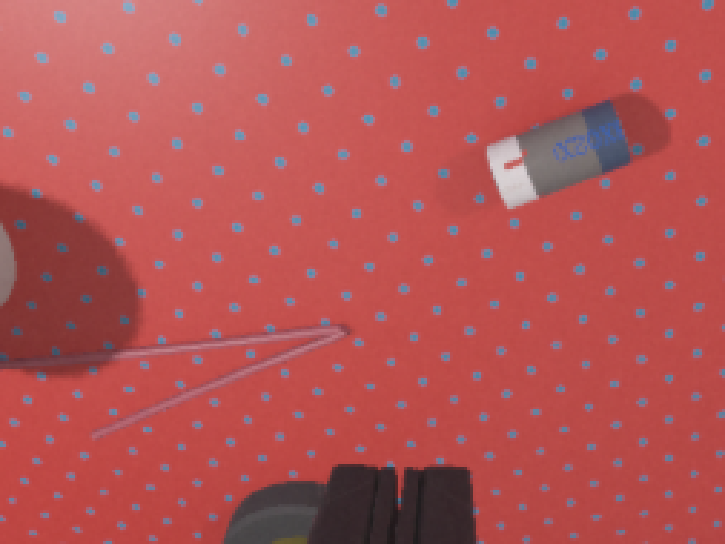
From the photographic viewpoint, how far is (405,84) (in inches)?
10.98

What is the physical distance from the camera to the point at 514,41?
0.867 ft

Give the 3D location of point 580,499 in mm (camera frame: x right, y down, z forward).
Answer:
(118, 123, 374)

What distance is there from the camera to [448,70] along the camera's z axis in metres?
0.273

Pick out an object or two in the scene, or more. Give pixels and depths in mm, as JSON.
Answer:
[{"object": "battery", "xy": [560, 153], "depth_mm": 257}]

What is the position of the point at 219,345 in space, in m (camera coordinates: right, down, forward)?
(-0.064, 0.034, 0.347)

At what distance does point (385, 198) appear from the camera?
30.4 cm

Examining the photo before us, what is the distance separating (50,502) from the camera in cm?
42.3

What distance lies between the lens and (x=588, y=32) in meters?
0.258

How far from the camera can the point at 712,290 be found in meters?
0.302

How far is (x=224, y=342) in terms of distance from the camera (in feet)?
1.138
